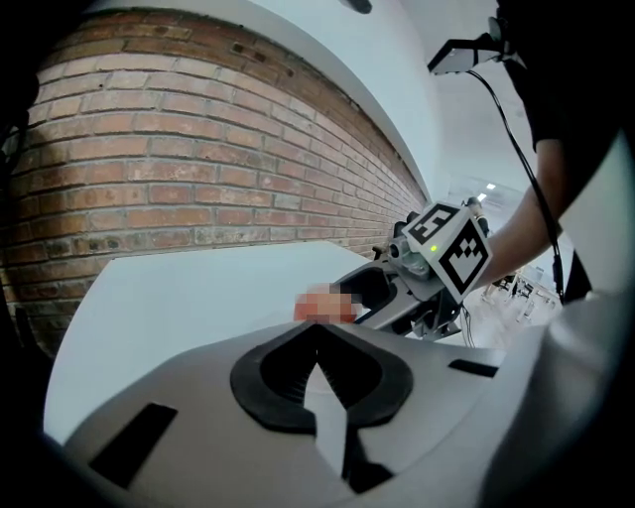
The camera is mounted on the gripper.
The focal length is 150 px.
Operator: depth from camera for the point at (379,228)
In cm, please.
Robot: about 117.6 centimeters
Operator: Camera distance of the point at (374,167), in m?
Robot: about 0.821 meters
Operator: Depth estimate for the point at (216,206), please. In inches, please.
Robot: about 14.2 inches
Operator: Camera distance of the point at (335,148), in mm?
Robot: about 570 millimeters
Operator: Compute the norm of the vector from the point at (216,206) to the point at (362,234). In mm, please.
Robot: about 870 millimeters
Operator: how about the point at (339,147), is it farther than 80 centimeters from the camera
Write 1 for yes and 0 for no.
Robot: 0
